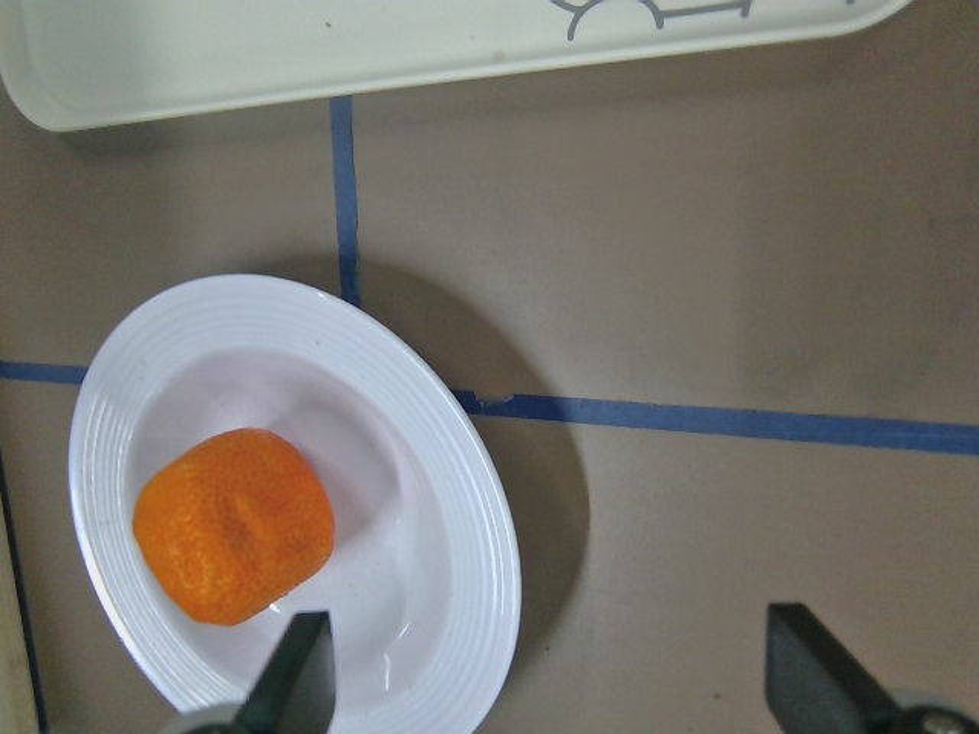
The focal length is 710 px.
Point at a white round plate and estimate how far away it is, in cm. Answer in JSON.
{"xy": [225, 352], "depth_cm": 29.4}
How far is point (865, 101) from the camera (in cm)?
21.6
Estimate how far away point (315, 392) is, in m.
0.294
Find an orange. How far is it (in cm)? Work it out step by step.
Pixel: (233, 523)
Edges: (185, 453), (282, 593)
Size in the image = √((282 - 185)² + (593 - 453)²) = 170 px
Real size ≈ 6.8 cm
Distance = focal length · real size / size in the image = 710 · 6.8 / 170 = 28.4 cm
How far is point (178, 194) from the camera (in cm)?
31.8
